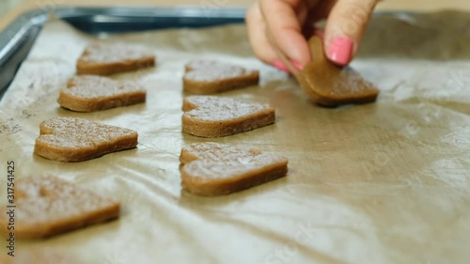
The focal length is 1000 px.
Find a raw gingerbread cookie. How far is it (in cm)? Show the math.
Pixel: (227, 168)
Endpoints: (180, 169), (287, 167)
Apparent size = sqrt((287 - 180)**2 + (169 - 167)**2) = 107 px
True size ~ 5.9 cm
Depth = focal length * true size / apparent size = 1000 * 5.9 / 107 = 55.1 cm
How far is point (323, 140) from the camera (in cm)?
63.1
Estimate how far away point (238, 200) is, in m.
0.538
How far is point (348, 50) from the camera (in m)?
0.702
